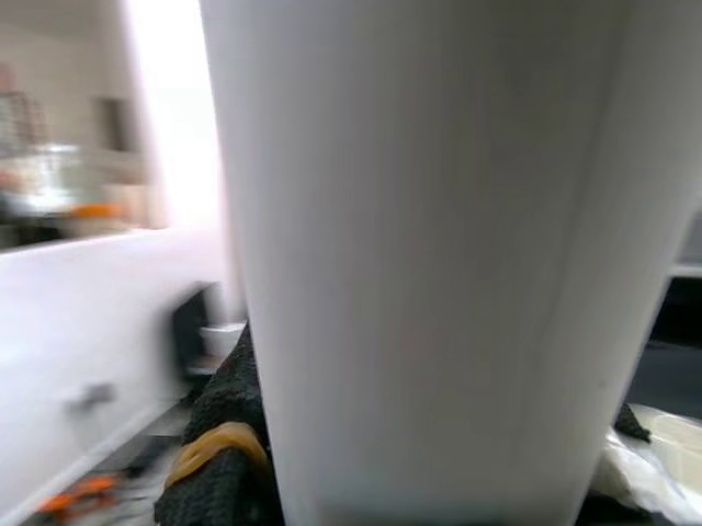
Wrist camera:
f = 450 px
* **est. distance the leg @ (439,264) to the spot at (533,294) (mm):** 11
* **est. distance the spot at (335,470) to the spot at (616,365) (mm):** 41
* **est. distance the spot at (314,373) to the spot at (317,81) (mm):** 35
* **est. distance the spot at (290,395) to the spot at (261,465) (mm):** 16
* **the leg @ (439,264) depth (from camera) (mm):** 48
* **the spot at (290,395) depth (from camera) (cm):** 6.1
